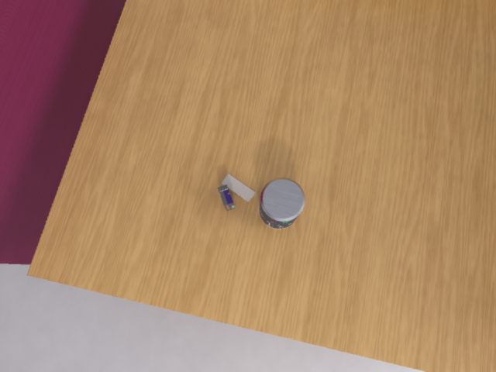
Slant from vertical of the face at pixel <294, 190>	89 deg
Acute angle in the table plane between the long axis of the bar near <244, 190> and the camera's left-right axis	35 deg
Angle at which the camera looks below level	76 deg
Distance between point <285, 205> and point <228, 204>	114 millimetres
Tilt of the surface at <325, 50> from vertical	90 deg
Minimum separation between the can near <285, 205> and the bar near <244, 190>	19 millimetres
